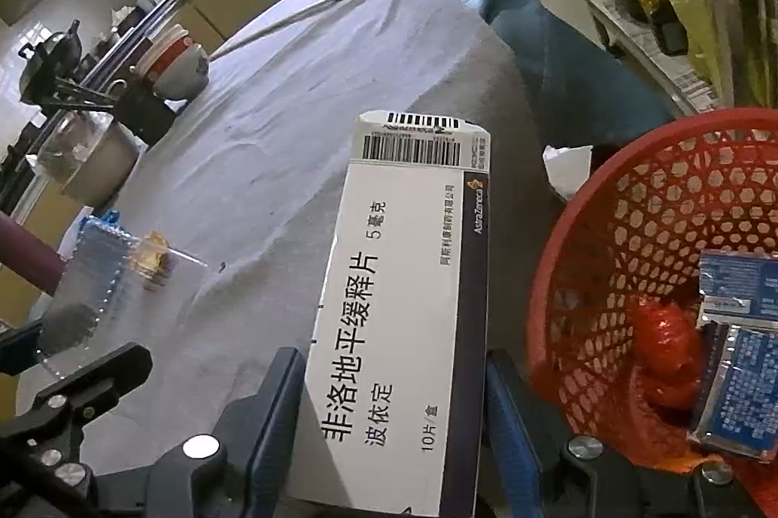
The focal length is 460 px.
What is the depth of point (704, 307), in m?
0.253
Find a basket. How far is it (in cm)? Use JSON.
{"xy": [719, 180], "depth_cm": 24.2}
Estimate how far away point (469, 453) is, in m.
0.100
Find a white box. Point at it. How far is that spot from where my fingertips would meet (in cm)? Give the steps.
Where the fingertips would meet: at (390, 365), depth ≈ 12.9 cm
White box: at (393, 380), depth ≈ 11.2 cm
Ahead = object depth - fingertip depth = 11.2 - 12.9 = -1.7 cm
Right of the fingertips ≈ 0.1 cm
Down from the fingertips ≈ -0.1 cm
Distance = sqrt(ahead^2 + right^2 + down^2) = sqrt((-1.7)^2 + 0.1^2 + (-0.1)^2) = 1.7 cm
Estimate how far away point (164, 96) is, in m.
0.697
